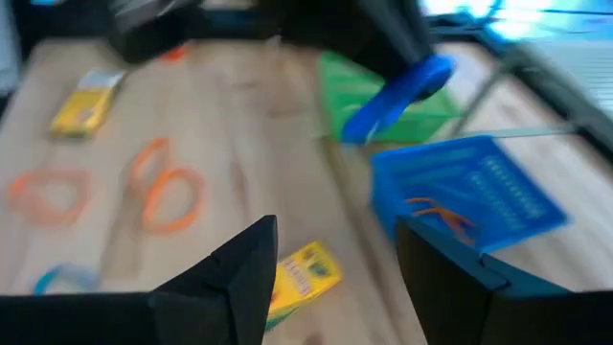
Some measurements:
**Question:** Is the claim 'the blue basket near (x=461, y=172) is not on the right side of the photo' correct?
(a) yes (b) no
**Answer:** (b) no

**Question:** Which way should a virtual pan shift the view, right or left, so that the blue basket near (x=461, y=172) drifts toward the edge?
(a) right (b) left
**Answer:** (b) left

